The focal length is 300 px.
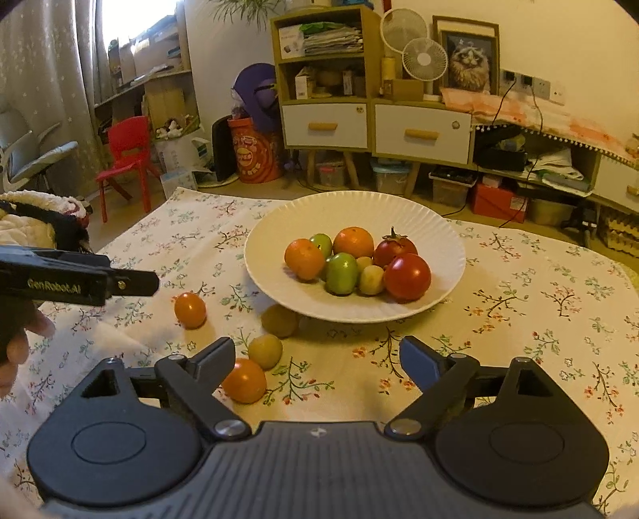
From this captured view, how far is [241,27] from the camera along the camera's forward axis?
113.3 centimetres

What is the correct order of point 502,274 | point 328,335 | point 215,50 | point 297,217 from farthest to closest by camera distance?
point 215,50 > point 297,217 > point 502,274 > point 328,335

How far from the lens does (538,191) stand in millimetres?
861

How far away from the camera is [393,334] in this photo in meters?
0.230

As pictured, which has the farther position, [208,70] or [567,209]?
[208,70]

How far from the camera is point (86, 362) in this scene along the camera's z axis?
224mm

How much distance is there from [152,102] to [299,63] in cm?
93.7

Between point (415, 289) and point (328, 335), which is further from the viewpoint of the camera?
point (328, 335)

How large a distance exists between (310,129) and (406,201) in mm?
930

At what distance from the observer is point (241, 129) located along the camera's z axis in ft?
4.133

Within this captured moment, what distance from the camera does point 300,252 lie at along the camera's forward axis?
0.824ft

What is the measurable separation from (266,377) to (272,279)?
0.082m

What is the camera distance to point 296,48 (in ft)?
3.070

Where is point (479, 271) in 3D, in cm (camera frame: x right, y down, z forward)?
(17.1, 0.0, 28.1)

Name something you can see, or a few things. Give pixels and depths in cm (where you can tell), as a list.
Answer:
- pale wall [579, 39]
- red chair [127, 159]: 130.7 cm

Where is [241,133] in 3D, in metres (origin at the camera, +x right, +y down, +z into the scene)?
(-0.358, -0.655, 1.276)

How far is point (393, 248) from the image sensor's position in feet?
0.801

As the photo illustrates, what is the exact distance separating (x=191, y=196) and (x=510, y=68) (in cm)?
127.6
